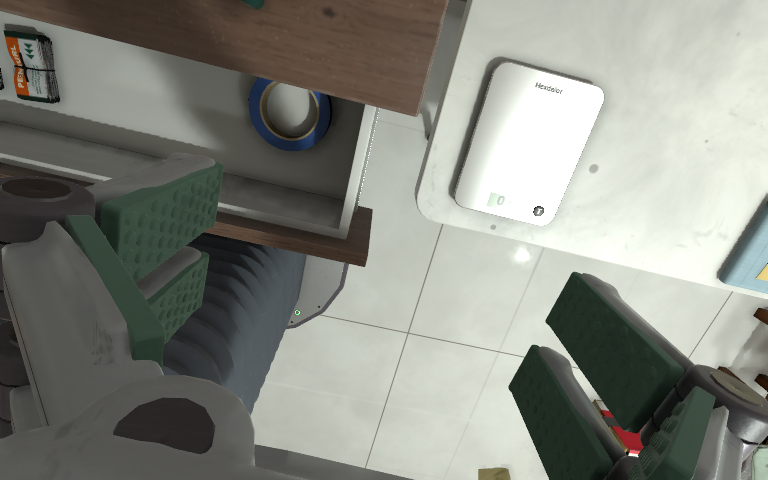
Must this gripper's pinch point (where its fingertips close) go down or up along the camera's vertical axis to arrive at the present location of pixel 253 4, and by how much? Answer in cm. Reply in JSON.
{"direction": "up", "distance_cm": 21.9}

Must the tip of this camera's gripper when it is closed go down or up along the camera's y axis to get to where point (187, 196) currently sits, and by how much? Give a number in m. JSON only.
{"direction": "up", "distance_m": 0.026}

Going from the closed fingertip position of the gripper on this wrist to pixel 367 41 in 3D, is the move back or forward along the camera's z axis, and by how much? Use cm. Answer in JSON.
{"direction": "forward", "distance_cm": 23.4}

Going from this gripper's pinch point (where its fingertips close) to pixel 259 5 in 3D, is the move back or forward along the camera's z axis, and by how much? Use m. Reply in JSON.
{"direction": "forward", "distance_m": 0.217}

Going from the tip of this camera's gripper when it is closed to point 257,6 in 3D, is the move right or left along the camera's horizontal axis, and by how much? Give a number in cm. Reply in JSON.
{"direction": "left", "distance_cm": 11.2}

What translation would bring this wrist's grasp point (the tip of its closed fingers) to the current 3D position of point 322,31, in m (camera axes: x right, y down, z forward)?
(-0.057, -0.209, 0.231)

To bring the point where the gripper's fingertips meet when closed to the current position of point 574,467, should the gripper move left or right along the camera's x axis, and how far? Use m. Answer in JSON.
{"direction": "right", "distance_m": 0.050}

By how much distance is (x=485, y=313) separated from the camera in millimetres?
1581

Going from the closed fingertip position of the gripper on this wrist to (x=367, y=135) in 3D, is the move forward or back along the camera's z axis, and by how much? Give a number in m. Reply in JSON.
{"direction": "forward", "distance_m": 0.320}

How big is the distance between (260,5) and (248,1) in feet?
0.080

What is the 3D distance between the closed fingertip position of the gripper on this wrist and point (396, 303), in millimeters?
1459

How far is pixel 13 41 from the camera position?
50.5 cm

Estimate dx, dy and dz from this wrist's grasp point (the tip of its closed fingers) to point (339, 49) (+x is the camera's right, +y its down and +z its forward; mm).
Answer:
(-42, -195, 236)

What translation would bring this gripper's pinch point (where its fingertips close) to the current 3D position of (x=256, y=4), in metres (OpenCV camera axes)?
(-0.111, -0.222, 0.210)

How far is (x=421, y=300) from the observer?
1.560 m

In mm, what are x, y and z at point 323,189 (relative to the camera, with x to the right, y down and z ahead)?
(-94, -78, 601)

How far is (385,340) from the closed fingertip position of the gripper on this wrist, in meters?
1.560

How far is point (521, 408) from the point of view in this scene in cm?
13.1
